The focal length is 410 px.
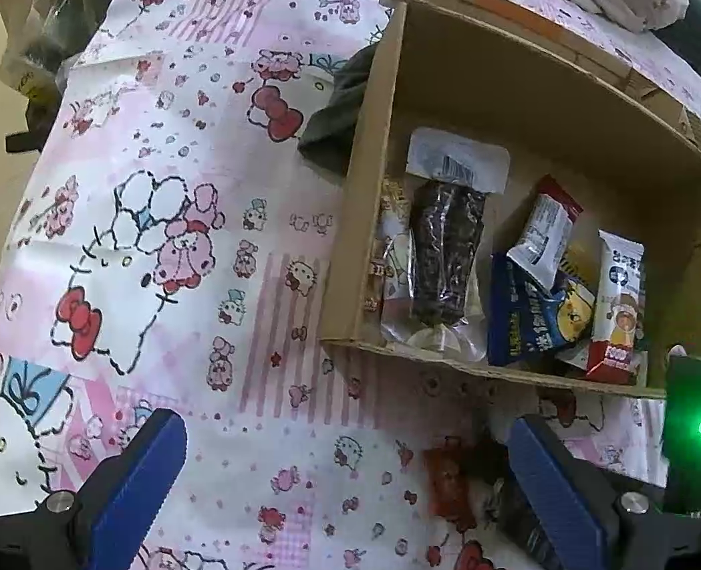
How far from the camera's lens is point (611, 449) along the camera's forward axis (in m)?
0.26

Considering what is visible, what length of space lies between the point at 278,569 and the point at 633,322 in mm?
271

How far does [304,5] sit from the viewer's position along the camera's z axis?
37.1 cm

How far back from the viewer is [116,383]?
0.20 meters

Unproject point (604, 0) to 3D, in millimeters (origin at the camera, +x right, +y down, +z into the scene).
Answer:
(606, -687, 665)

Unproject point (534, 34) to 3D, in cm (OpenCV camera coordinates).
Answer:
(18.4, -25.2, 32.7)

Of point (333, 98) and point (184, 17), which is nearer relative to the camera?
point (333, 98)

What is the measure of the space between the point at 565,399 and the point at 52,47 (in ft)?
2.40

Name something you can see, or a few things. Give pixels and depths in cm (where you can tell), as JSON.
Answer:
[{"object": "cardboard box", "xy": [363, 220]}, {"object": "pink cartoon-print cloth", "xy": [184, 245], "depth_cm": 24.2}, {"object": "dark cloth", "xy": [336, 106], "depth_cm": 27.4}, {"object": "small red packet", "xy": [446, 484], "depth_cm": 22.4}]

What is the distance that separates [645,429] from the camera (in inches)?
10.67

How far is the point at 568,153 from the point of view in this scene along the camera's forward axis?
0.928 ft

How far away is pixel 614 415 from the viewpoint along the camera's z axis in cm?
27.3

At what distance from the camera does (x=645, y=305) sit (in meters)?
0.29

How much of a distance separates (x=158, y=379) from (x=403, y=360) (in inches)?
5.76

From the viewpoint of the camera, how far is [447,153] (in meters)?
0.26

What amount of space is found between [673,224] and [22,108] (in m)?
1.19

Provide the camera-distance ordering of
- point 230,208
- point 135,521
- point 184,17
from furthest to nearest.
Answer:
1. point 184,17
2. point 230,208
3. point 135,521

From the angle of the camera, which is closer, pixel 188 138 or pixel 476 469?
pixel 476 469
